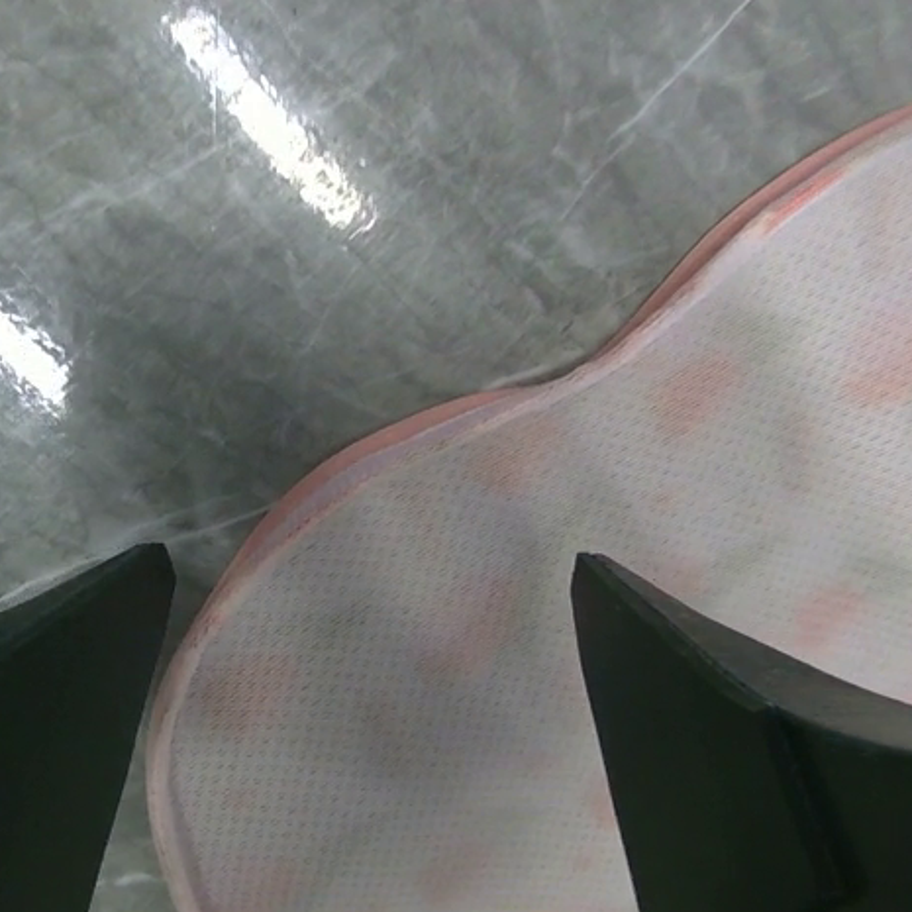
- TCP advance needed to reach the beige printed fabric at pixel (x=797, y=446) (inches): 1.8
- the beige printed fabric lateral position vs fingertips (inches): 4.1 right
